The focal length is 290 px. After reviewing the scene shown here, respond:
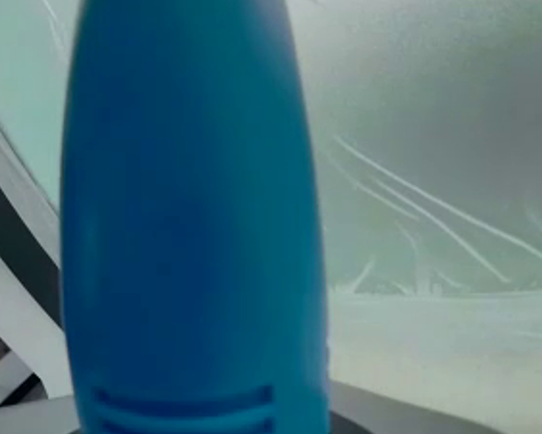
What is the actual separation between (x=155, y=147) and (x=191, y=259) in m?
0.02

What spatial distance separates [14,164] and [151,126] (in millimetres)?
512

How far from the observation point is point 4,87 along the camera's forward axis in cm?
32.7

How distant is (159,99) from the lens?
0.133ft

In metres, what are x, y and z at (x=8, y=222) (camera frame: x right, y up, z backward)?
(-0.410, -0.007, -0.352)

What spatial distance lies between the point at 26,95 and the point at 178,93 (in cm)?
49.0

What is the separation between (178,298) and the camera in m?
0.04

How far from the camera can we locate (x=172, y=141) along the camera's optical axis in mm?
41

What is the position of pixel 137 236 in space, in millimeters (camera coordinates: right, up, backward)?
(-19, -3, -40)

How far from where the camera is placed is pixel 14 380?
1.52m

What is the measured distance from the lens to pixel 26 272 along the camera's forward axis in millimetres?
366

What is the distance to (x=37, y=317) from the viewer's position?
102.6cm

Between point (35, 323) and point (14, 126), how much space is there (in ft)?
3.67

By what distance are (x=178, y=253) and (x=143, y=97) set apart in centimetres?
2.5

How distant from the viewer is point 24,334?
96.6cm

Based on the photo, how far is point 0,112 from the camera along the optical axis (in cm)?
34.0

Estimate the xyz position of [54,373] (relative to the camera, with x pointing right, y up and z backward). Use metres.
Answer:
(-0.946, -0.707, -0.992)
